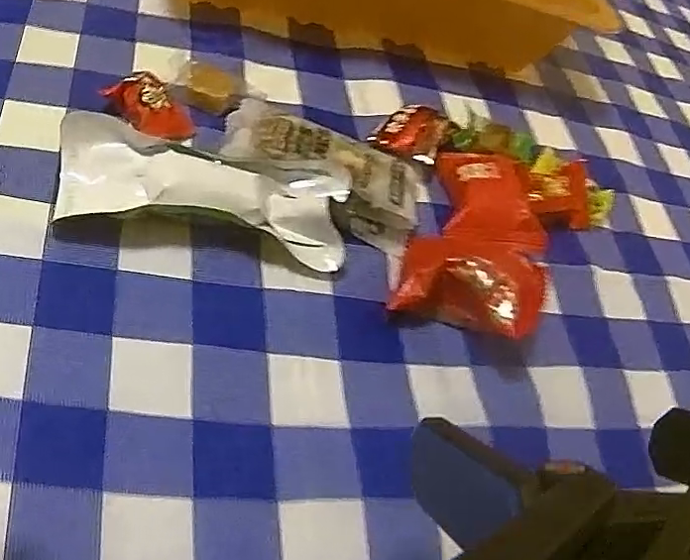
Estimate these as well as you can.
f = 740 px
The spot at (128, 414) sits 227 millimeters from the camera.
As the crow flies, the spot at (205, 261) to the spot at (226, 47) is 141 millimeters.
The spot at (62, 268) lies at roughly 250 millimeters from the camera.
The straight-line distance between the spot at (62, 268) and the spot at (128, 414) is 62 millimeters.
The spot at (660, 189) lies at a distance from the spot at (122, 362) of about 335 millimeters.
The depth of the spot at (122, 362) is 237 millimeters.
